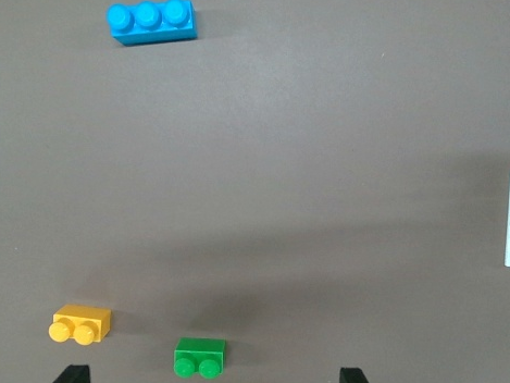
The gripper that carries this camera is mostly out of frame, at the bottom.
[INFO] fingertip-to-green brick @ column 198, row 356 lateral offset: 0.048 m left.
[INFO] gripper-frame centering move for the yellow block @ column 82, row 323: 0.195 m left, 0.105 m down.
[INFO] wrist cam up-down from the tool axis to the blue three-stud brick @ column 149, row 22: 0.250 m up.
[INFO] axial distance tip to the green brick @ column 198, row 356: 0.363 m.
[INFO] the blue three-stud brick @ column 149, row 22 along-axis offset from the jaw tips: 0.322 m.
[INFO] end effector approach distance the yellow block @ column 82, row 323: 0.360 m.
